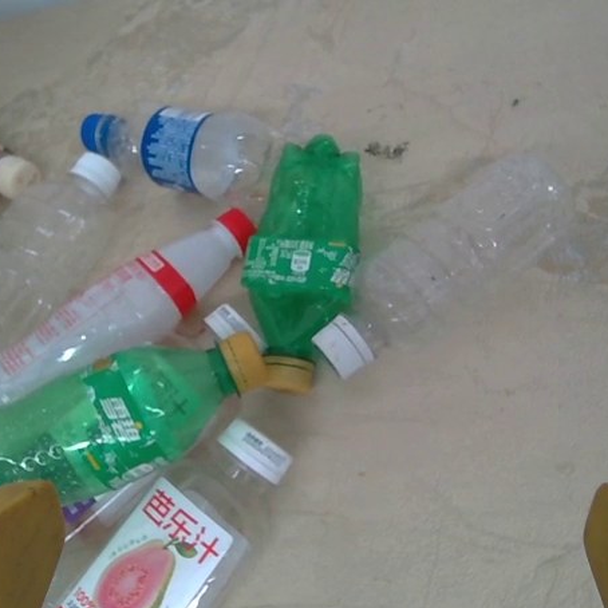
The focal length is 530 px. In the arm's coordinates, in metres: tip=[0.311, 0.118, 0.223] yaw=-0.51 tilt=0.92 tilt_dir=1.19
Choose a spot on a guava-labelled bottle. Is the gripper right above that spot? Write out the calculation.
Guava-labelled bottle: pixel (147, 563)
Going straight down, the gripper lands at: (390, 546)
Error right in the picture ≈ -0.114 m
Error up in the picture ≈ -0.010 m
Picture right, in the arm's axes = (cos(yaw), sin(yaw)) = (cos(-0.51), sin(-0.51)) = (0.873, -0.488)
Picture up, in the arm's axes = (-sin(yaw), cos(yaw)) = (0.488, 0.873)
Move = error right * picture right + error up * picture up = -0.114 * (0.873, -0.488) + (-0.010) * (0.488, 0.873) = (-0.104, 0.047) m
New position = tip + move = (0.311, 0.118) + (-0.104, 0.047) = (0.207, 0.165) m
Length of the move = sqrt((-0.104)^2 + 0.047^2) = 0.114 m
Lined up (within 0.02 m)? 0.114 >= 0.02, so no
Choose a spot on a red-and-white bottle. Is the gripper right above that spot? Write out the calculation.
Red-and-white bottle: pixel (95, 314)
Going straight down, the gripper lands at: (390, 546)
Error right in the picture ≈ -0.160 m
Error up in the picture ≈ 0.122 m
Picture right, in the arm's axes = (cos(yaw), sin(yaw)) = (cos(-0.51), sin(-0.51)) = (0.873, -0.488)
Picture up, in the arm's axes = (-sin(yaw), cos(yaw)) = (0.488, 0.873)
Move = error right * picture right + error up * picture up = -0.160 * (0.873, -0.488) + 0.122 * (0.488, 0.873) = (-0.080, 0.185) m
New position = tip + move = (0.311, 0.118) + (-0.080, 0.185) = (0.231, 0.303) m
Length of the move = sqrt((-0.080)^2 + 0.185^2) = 0.202 m
Lined up (within 0.02 m)? 0.202 >= 0.02, so no
